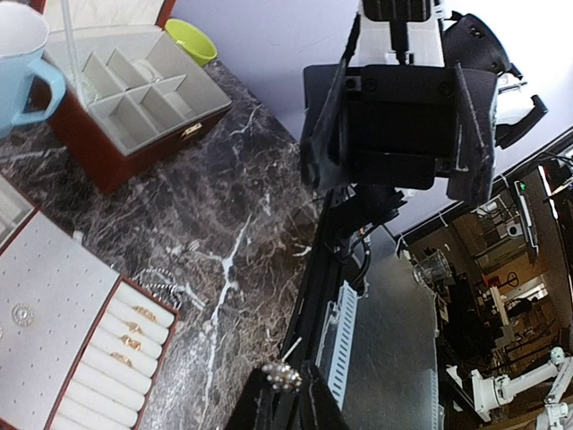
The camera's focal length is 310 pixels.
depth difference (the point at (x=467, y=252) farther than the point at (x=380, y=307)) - 141.8 inches
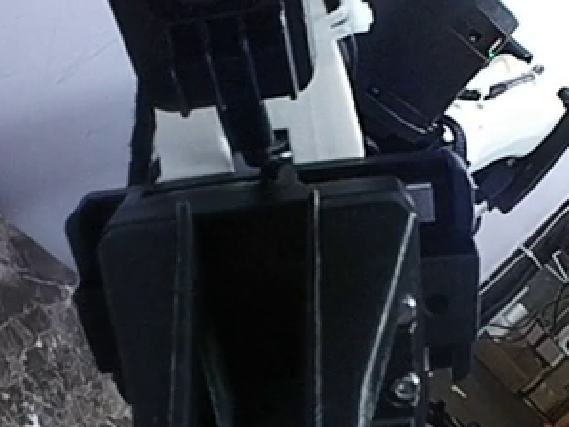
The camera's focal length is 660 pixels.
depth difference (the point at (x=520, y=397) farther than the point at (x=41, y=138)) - 146.8 inches
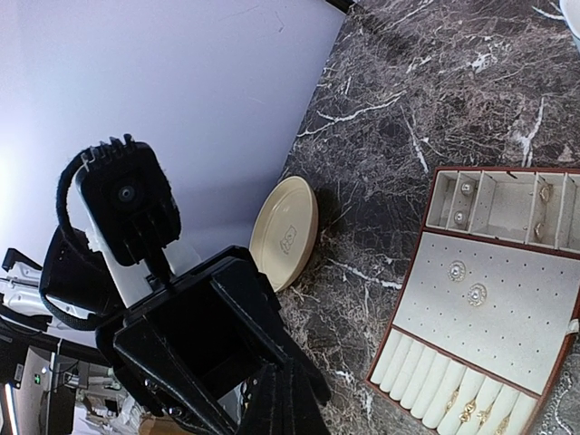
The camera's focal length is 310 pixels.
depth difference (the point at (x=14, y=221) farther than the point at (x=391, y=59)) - 3.3 inches
